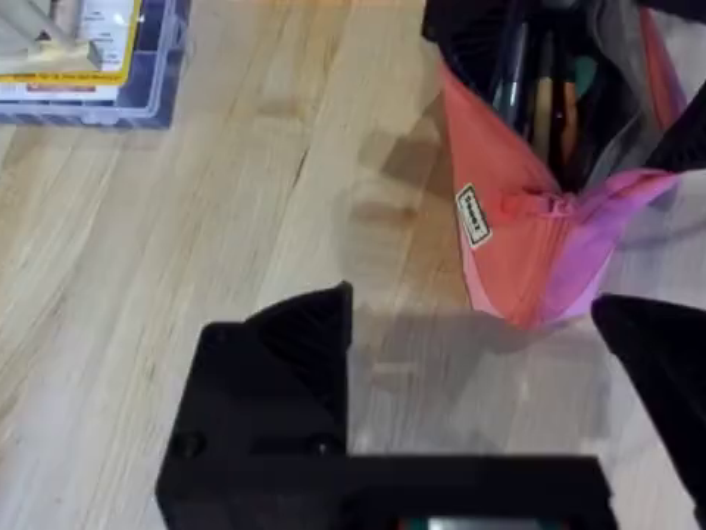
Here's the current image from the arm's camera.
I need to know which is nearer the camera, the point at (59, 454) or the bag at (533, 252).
Looks like the bag at (533, 252).
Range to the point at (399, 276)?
36.4 cm or so.
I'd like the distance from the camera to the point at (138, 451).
It's 35.8 cm away.
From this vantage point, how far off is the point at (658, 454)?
The depth is 32.4 cm.
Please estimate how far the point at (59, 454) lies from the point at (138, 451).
Around 5.7 cm, point to point.
